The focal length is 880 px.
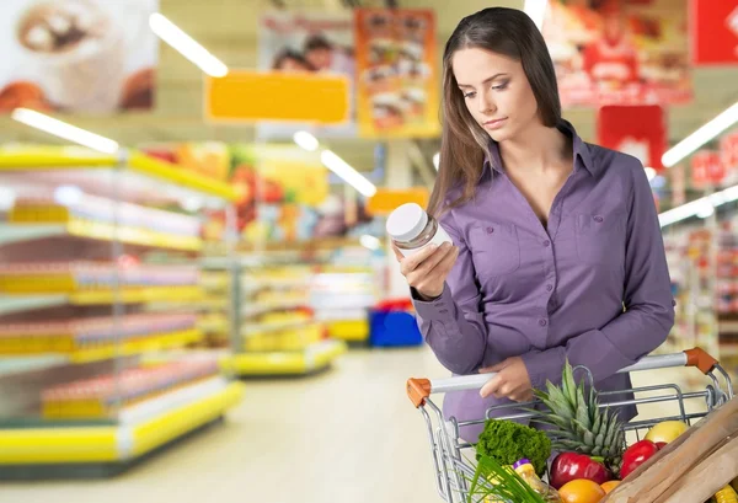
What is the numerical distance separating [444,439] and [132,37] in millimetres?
5864

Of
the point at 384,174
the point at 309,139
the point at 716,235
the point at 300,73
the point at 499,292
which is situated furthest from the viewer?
the point at 384,174

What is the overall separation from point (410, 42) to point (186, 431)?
4048 mm

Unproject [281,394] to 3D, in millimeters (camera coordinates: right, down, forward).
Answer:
(-1100, 1785, 10953)

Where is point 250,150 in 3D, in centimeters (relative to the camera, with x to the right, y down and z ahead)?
(-197, -167, 1450)

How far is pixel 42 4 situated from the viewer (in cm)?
659

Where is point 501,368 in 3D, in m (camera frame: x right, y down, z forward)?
(0.23, 0.21, 1.54)

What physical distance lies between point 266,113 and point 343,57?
181cm

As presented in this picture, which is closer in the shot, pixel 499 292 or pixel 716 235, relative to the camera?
pixel 499 292

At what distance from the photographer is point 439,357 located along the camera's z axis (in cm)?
162

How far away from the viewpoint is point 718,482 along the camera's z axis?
1.07 meters

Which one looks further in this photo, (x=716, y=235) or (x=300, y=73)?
(x=716, y=235)

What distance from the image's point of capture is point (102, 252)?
6680mm

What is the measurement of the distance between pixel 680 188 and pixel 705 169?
279cm

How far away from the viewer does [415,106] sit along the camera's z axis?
8297mm

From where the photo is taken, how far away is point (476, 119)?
1.54 meters

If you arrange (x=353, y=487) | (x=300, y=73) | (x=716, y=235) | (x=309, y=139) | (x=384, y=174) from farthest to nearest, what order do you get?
1. (x=384, y=174)
2. (x=309, y=139)
3. (x=716, y=235)
4. (x=300, y=73)
5. (x=353, y=487)

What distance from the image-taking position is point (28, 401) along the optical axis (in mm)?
6418

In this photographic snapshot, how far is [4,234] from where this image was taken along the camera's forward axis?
21.1ft

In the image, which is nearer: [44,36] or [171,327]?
[44,36]

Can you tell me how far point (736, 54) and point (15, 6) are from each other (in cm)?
511

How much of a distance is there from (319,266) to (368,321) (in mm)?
2053

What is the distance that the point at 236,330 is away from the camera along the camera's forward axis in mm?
12500
